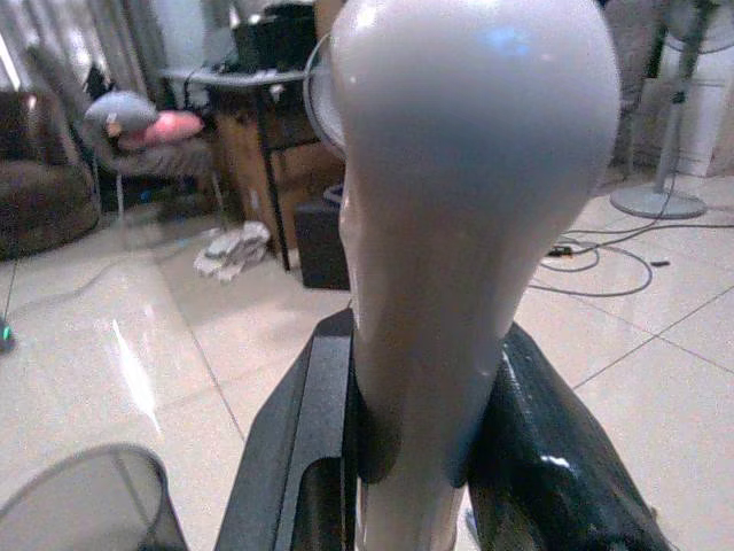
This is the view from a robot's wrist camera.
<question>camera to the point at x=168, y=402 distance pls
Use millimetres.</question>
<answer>approx. 1152 mm</answer>
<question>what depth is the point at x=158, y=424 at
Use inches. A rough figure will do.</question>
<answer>approx. 43 in</answer>
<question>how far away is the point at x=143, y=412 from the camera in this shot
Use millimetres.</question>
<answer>approx. 1126 mm</answer>
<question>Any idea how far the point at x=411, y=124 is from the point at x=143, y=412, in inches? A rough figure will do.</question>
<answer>approx. 49 in</answer>
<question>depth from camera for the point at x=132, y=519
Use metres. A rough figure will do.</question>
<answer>approx. 0.78 m</answer>
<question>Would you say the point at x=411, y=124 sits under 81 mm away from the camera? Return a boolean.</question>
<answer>true</answer>
